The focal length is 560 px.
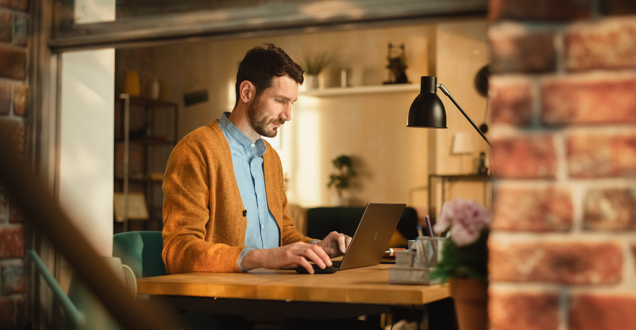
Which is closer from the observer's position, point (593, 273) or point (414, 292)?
point (593, 273)

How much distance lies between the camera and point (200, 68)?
7543 millimetres

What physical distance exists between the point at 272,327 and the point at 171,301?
0.98 ft

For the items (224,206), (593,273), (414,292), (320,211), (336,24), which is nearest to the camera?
(593,273)

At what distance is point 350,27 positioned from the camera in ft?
3.32

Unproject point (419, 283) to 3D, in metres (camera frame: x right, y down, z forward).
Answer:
(0.25, 0.29, 1.38)

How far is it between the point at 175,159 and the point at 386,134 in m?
4.77

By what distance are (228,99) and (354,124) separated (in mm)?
1787

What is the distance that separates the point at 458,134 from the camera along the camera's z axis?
588cm

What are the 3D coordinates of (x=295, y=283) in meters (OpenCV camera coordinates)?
(-0.06, 0.29, 1.36)

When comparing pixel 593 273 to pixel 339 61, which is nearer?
pixel 593 273

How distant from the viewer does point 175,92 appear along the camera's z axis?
7.64m

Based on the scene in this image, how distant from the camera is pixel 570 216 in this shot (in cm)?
60

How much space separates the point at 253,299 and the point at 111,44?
2.23 ft

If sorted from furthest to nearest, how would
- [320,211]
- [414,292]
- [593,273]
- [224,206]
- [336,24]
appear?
[320,211] > [224,206] > [414,292] > [336,24] > [593,273]

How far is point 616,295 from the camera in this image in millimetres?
585

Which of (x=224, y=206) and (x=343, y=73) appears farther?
(x=343, y=73)

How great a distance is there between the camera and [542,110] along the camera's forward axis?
612 mm

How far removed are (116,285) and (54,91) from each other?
1070 millimetres

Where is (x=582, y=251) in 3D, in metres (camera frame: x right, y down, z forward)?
(0.28, 0.09, 0.59)

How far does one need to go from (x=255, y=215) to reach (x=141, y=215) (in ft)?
16.9

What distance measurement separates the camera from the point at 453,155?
6.13 metres

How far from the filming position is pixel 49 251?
128 cm
